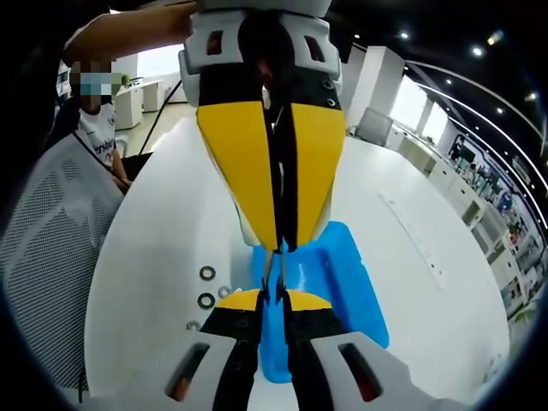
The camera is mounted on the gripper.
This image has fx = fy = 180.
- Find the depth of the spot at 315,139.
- 0.055 m.
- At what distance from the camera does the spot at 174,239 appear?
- 0.213 m.
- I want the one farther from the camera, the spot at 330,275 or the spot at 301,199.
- The spot at 330,275.
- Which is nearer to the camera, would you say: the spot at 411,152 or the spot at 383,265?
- The spot at 383,265.
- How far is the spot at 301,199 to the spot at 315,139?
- 0.020 m.
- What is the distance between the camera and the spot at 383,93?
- 2.991 m.
